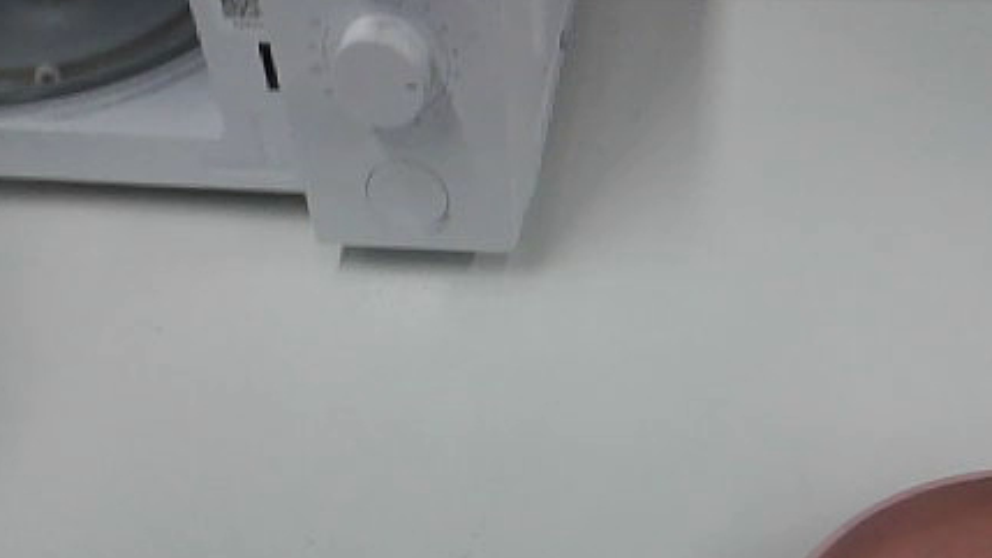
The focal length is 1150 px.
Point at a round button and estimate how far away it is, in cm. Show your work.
Location: (382, 70)
Opposite edges: (383, 15), (383, 128)
Span in pixels = 128 - 15 = 113 px
Real span: about 4.1 cm
Distance = focal length * real span / span in pixels = 1150 * 4.1 / 113 = 41.7 cm
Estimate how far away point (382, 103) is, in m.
0.440
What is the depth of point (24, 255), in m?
0.544
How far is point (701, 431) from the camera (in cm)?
44.4
